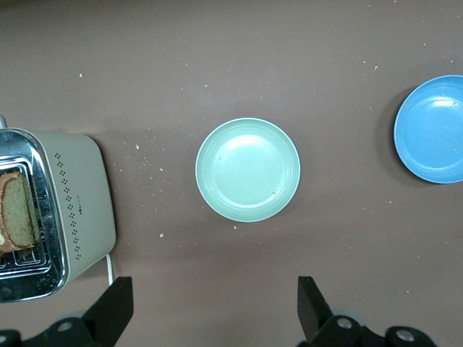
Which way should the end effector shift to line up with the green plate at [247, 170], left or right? right
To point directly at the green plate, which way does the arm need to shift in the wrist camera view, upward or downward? up
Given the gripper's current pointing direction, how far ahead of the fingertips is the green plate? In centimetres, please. 38.4
